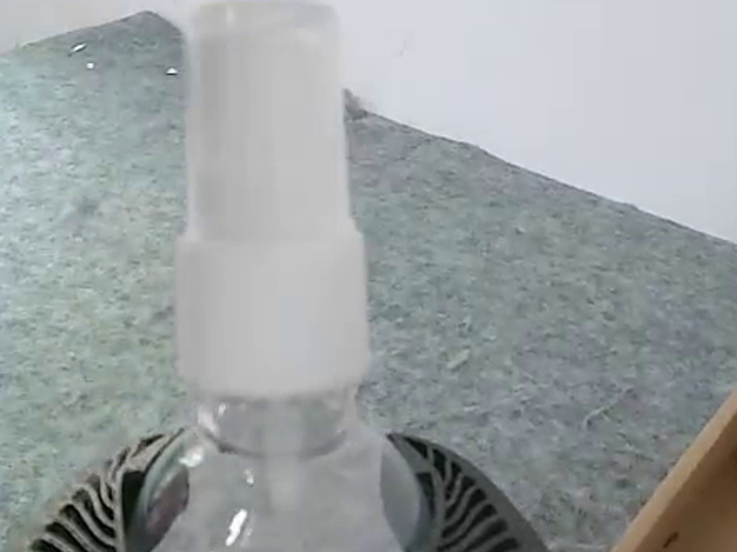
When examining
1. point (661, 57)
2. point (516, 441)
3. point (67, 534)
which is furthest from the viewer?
point (661, 57)

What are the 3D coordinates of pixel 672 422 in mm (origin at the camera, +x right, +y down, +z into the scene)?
(162, 79, 413)

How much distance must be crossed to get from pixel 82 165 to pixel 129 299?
0.519 ft

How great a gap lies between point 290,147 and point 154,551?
58 millimetres

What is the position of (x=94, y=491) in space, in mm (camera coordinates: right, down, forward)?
(-39, 30, 103)

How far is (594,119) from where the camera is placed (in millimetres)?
602

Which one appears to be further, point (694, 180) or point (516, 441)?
point (694, 180)

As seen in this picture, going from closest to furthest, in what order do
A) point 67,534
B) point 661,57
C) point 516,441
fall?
point 67,534
point 516,441
point 661,57

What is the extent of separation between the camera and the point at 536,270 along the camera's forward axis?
514 millimetres

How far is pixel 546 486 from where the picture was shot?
1.211 feet

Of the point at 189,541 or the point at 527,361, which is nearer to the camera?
the point at 189,541

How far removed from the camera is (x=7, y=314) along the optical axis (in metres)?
0.41

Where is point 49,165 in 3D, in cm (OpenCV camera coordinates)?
(-23.4, -8.1, 54.1)

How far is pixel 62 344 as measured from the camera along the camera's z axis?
0.40 m

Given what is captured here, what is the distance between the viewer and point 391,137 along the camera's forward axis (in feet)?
2.12

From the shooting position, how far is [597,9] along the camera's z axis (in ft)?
1.85

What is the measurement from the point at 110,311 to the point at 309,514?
351 millimetres

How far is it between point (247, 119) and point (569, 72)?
0.55 meters

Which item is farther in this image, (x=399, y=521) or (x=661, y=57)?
(x=661, y=57)

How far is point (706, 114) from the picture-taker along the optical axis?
0.55 metres

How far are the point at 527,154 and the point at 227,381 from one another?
582 mm

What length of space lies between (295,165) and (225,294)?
0.02 metres

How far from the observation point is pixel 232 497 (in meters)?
0.10
